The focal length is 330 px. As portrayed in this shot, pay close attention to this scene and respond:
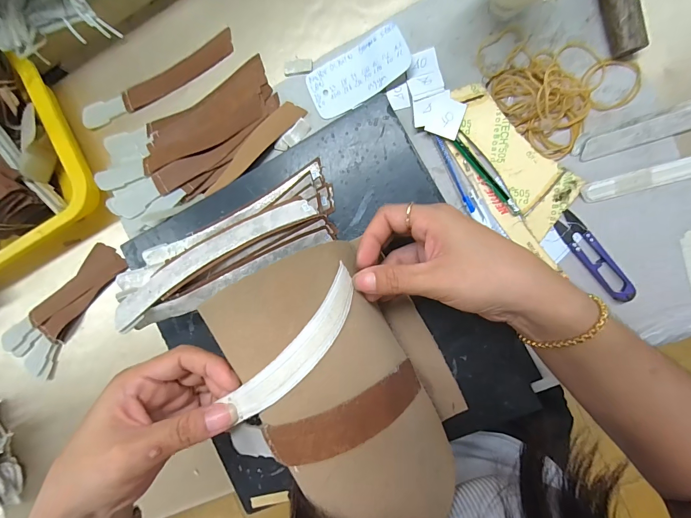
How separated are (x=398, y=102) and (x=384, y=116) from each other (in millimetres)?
54

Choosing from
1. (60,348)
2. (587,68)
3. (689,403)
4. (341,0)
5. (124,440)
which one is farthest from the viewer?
(60,348)

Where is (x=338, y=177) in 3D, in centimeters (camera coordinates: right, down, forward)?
(-0.6, -7.3, 30.0)

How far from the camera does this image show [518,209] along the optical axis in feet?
1.03

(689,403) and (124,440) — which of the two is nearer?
(124,440)

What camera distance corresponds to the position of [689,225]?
29.4cm

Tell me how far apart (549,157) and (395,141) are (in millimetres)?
149

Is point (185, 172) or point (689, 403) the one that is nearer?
point (689, 403)

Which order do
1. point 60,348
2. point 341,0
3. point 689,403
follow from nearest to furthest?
point 689,403 < point 341,0 < point 60,348

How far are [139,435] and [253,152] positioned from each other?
0.27 m

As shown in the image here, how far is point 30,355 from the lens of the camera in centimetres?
41.8

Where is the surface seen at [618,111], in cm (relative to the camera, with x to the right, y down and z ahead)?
(24.5, -13.3, 30.0)

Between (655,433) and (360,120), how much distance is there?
0.31m

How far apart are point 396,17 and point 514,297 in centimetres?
29.5

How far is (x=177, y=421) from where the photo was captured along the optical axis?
0.20 metres

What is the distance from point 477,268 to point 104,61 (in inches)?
18.48

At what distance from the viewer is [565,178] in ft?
1.01

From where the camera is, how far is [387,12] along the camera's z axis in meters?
0.33

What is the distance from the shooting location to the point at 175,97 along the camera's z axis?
37.1 centimetres

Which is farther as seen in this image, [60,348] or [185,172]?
[60,348]

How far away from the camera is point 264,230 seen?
0.897ft

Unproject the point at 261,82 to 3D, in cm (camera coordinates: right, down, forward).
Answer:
(-8.9, -18.7, 35.4)

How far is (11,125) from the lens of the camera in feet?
1.22
